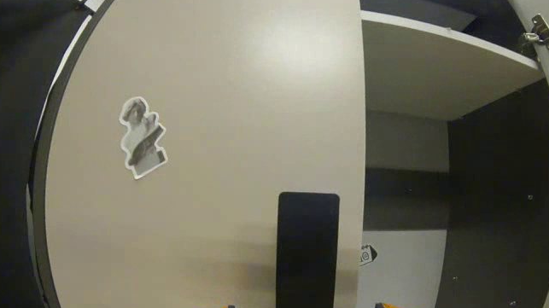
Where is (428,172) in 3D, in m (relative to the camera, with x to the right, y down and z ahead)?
(0.279, 0.032, 0.441)

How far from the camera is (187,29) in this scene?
0.191 m

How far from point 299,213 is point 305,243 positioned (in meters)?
0.017

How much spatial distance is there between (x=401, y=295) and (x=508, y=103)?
428mm

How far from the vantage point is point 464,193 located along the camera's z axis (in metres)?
0.377

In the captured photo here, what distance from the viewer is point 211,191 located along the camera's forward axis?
6.38 inches

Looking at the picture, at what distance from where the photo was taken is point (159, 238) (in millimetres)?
158

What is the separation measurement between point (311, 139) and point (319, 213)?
59 mm

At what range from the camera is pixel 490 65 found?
0.220 m

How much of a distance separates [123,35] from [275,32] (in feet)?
0.447

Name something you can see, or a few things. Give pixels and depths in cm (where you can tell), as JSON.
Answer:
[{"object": "tall dark handle", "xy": [307, 289], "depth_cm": 11.7}, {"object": "figure sticker", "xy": [143, 136], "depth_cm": 17.2}, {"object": "metal hinge", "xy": [541, 36]}]

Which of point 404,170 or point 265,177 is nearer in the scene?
point 265,177

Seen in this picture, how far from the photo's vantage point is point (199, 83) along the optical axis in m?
0.178

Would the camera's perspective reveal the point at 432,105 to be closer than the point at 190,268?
No

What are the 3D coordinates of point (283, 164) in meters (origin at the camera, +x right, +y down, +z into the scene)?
(0.005, 0.007, 0.163)

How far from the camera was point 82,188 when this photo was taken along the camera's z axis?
16.7cm

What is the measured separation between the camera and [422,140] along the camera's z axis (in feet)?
1.486

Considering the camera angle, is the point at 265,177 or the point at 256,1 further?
the point at 256,1
